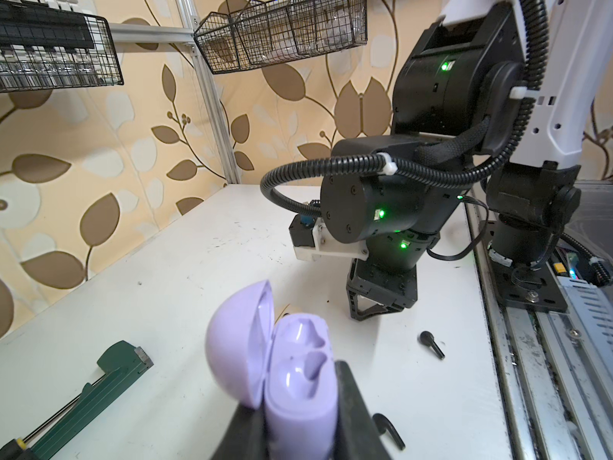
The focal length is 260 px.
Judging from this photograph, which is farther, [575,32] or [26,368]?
[26,368]

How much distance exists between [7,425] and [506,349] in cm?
57.5

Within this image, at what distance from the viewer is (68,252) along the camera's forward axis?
1.661 feet

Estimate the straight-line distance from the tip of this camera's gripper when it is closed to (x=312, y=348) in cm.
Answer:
2.1

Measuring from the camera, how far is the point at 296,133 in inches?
30.27

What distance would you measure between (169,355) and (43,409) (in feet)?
0.474

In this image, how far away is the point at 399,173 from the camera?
0.162 m

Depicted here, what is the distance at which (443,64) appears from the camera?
19.3 centimetres

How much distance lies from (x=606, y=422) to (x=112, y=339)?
1.856ft

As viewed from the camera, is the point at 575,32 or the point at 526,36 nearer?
the point at 526,36

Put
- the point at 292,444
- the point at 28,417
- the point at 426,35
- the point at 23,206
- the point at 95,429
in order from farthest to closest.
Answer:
the point at 23,206 → the point at 28,417 → the point at 95,429 → the point at 426,35 → the point at 292,444

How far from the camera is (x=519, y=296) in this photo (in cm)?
32.9

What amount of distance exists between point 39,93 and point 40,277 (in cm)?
31.5

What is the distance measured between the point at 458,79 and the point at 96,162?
66.5cm

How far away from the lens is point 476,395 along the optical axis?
0.838ft

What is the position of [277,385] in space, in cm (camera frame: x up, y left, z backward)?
(-4.0, 0.8, -7.0)

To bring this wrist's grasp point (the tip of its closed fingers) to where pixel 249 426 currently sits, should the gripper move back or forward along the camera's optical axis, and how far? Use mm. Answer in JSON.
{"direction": "back", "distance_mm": 29}

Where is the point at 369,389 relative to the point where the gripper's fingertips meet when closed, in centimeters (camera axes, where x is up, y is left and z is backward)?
(-10.7, -6.8, -17.7)

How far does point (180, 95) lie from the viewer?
0.715m

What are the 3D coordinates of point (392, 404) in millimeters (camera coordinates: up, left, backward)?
(-163, -86, -258)

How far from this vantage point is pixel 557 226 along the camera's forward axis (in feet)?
1.068

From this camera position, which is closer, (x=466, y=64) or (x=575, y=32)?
(x=466, y=64)

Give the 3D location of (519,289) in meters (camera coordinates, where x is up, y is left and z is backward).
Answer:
(-0.072, -0.274, -0.336)

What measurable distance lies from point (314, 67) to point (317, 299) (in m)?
0.564

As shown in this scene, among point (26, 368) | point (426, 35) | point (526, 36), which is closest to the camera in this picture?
point (526, 36)

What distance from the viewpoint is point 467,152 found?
18.6cm

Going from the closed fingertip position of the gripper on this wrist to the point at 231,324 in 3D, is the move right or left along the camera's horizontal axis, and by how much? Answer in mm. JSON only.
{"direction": "left", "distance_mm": 21}
